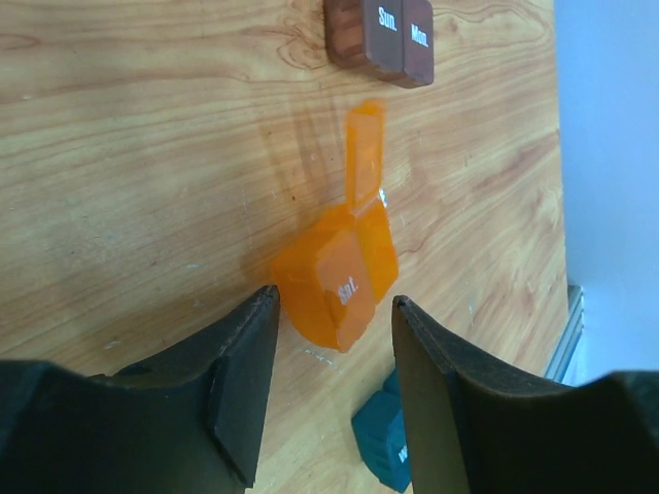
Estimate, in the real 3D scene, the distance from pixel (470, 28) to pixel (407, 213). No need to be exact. Pixel (407, 213) lies at a distance from pixel (470, 28) of about 15cm.
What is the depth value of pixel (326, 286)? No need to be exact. Relative to the camera, pixel (326, 286) sits at a depth of 13cm.
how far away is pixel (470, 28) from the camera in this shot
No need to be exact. The camera sees pixel (470, 28) at a depth of 28cm.
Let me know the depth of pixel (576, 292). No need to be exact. From the viewpoint of this photo, pixel (576, 292) is 61cm away.
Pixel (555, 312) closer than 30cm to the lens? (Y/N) N
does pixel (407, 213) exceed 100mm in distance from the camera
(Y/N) Y
